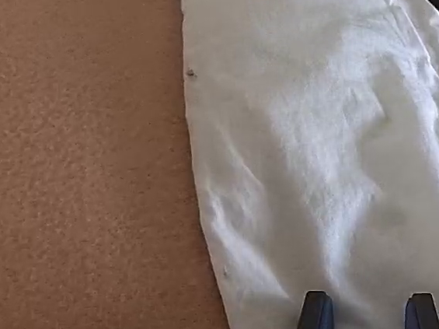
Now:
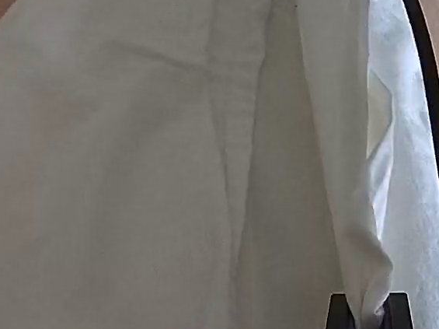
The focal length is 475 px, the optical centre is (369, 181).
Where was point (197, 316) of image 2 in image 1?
out of view
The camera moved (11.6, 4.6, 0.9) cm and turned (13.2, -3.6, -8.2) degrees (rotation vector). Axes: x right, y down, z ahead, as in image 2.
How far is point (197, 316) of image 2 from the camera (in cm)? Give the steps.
In image 1: out of view, so can't triangulate
Estimated depth ~ 13.0 cm
